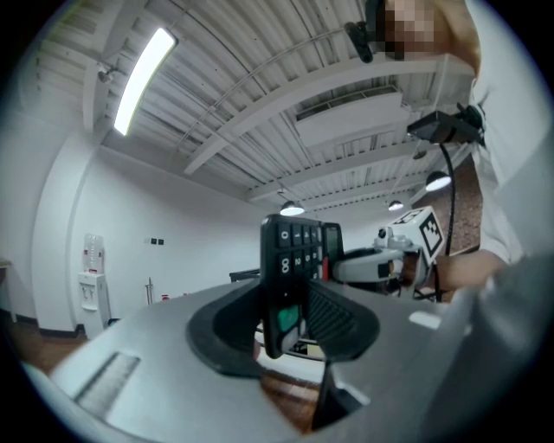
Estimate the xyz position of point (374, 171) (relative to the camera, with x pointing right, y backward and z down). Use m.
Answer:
(2.594, -2.908, -1.267)

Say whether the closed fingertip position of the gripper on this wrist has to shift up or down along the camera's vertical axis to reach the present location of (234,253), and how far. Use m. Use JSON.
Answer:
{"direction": "down", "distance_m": 0.730}

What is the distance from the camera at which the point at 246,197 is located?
3.50 metres

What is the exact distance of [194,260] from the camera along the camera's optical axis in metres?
2.05

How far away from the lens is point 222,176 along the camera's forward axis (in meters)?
2.79

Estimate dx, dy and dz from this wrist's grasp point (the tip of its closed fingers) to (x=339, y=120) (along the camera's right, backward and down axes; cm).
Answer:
(73.6, -114.0, -122.6)

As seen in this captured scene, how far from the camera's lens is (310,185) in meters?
3.62

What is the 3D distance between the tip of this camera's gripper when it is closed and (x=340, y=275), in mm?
71

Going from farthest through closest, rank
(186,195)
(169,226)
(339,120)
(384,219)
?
(384,219) > (186,195) > (169,226) > (339,120)

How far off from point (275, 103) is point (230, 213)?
2.42 meters

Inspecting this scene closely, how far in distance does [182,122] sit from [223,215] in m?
1.95

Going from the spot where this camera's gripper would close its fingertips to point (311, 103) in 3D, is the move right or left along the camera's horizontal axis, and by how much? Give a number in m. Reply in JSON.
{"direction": "right", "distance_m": 0.424}

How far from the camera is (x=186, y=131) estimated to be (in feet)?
4.89

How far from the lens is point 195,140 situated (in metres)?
1.69

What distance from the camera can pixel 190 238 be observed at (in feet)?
6.73

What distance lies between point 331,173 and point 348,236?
3709 mm

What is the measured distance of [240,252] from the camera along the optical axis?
304.4 centimetres

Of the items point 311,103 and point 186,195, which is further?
point 186,195

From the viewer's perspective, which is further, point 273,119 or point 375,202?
point 375,202

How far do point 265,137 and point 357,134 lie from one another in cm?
137.1

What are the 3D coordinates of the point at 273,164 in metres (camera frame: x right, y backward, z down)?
(-0.064, -2.561, -1.115)

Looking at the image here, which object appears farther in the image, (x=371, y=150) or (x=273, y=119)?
(x=371, y=150)

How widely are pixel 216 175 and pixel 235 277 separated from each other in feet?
7.58

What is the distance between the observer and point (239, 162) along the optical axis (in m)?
2.40

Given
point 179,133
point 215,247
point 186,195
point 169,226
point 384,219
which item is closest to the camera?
point 179,133

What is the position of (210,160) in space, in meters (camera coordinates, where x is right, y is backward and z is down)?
(-1.255, -2.205, -1.114)

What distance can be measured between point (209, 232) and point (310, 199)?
346.4 centimetres
